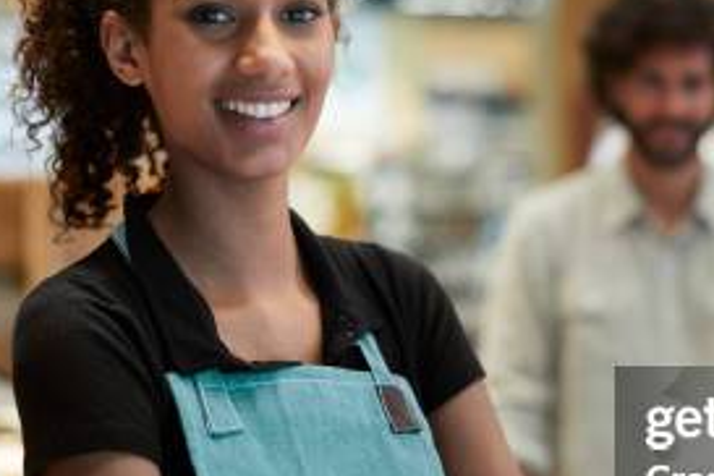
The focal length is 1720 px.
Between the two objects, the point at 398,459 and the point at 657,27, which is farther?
the point at 657,27

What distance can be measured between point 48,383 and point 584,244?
5.46ft

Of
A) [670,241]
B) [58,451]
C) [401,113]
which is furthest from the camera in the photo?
[401,113]

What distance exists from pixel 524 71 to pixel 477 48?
0.51m

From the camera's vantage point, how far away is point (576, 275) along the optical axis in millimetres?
2784

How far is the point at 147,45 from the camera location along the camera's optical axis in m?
1.42

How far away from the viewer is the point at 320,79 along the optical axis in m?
1.42

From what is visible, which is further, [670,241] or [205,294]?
[670,241]

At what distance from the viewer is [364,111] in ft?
51.8

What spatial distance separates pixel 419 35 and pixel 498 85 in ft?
2.93

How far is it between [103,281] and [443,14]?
51.7 feet

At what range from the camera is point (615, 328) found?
8.53 ft

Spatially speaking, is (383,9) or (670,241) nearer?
(670,241)

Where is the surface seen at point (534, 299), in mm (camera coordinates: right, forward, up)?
(300, 2884, -104)

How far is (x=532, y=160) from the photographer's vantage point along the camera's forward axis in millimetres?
14299

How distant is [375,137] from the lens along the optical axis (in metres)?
15.3

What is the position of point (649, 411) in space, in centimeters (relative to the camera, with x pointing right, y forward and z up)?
(28, 162, -17)

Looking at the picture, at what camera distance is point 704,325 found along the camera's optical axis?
2.59 m

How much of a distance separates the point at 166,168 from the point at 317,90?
0.15 metres

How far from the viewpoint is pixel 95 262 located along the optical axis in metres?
1.41

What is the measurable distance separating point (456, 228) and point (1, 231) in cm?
950

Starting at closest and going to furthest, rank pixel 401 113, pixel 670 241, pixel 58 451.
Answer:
pixel 58 451, pixel 670 241, pixel 401 113

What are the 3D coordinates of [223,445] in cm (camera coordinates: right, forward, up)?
(-10, 135, -16)
